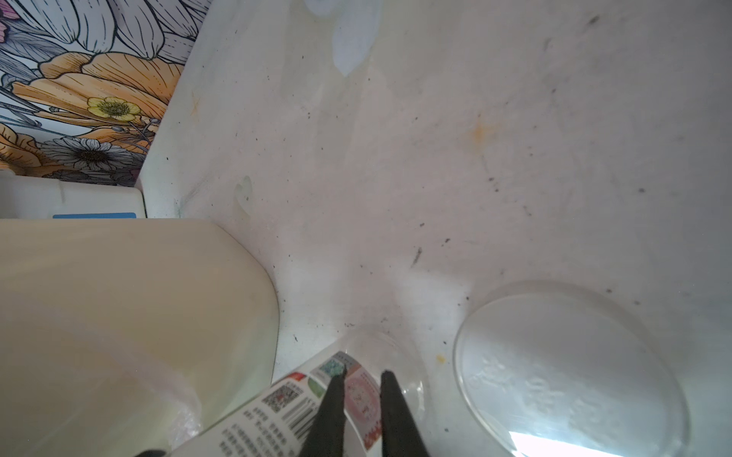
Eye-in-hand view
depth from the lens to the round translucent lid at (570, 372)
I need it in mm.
97 millimetres

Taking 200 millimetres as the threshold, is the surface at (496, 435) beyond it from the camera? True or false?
false

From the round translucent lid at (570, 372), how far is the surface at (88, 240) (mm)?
283 millimetres

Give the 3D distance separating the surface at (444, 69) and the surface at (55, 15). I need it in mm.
390 millimetres

